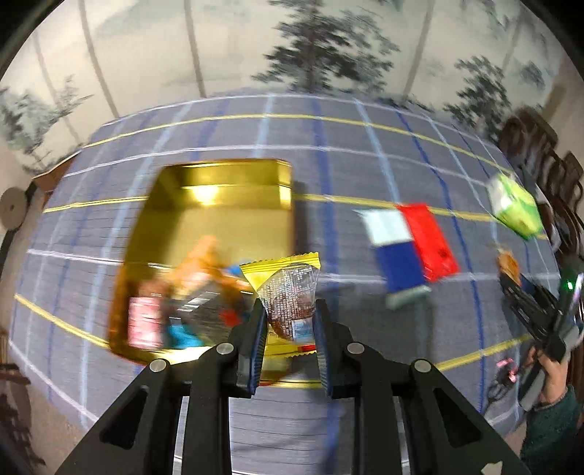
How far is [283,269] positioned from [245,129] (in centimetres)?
34.7

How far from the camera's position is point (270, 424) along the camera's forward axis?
6.42 inches

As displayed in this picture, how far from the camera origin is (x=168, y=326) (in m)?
0.179

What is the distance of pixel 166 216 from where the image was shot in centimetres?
26.9

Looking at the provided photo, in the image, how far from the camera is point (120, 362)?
178 mm

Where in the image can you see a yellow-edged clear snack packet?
(289,292)

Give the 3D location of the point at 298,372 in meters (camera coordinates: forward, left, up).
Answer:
(0.190, -0.007, -0.117)

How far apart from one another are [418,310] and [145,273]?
317 millimetres

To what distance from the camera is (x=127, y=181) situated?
0.307 metres

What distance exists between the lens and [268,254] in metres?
0.249

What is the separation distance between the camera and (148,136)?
372mm

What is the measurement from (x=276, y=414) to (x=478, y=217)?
16.37 inches

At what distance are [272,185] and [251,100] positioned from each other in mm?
296

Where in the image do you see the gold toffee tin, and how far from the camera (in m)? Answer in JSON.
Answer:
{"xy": [218, 219], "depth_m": 0.270}

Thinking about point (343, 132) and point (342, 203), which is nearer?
point (342, 203)

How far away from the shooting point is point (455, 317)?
213 mm

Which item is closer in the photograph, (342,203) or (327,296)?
(327,296)

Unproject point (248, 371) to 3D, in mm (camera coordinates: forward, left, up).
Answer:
(68, 14, -42)

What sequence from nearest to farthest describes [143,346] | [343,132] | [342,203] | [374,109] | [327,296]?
[143,346] < [327,296] < [342,203] < [343,132] < [374,109]
